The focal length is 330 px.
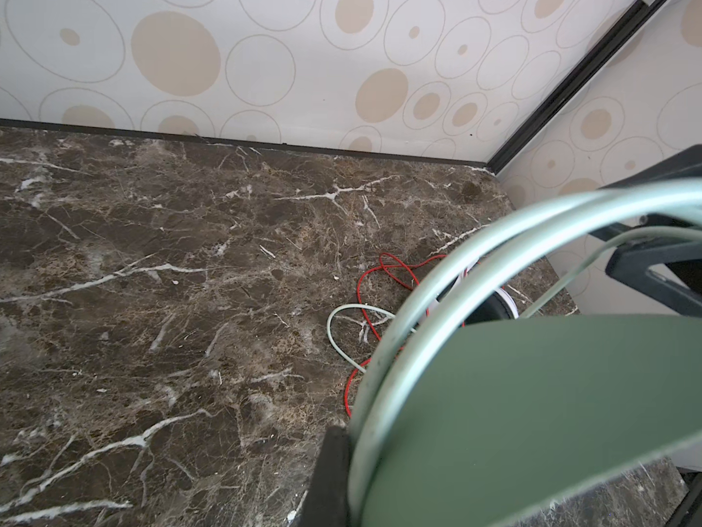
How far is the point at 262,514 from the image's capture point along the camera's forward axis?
316 mm

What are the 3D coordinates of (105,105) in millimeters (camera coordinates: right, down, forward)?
(-337, -203, 452)

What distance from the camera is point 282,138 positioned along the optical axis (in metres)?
0.60

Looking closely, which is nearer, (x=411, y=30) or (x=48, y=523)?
(x=48, y=523)

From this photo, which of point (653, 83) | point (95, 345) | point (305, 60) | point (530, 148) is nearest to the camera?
point (95, 345)

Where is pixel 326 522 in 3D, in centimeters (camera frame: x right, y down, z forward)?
(-0.5, 4.7, 6.4)

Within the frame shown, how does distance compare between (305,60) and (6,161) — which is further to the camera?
(305,60)

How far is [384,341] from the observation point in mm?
90

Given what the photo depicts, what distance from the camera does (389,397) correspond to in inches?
2.66

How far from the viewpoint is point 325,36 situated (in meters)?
0.48

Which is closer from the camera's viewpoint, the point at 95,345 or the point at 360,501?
the point at 360,501

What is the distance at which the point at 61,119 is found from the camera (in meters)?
0.45

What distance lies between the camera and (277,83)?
514mm

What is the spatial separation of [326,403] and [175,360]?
17.1 cm

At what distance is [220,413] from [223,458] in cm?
4.0

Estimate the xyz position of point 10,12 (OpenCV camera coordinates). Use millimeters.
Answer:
(-359, -248, 348)

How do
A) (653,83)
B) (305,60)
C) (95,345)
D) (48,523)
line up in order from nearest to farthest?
(48,523) < (95,345) < (305,60) < (653,83)

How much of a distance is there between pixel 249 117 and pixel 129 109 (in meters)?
0.17

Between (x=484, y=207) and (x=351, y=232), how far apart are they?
14.51 inches

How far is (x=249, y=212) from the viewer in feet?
1.57

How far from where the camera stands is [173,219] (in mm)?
425

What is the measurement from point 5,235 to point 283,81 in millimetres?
389

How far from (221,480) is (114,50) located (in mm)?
480
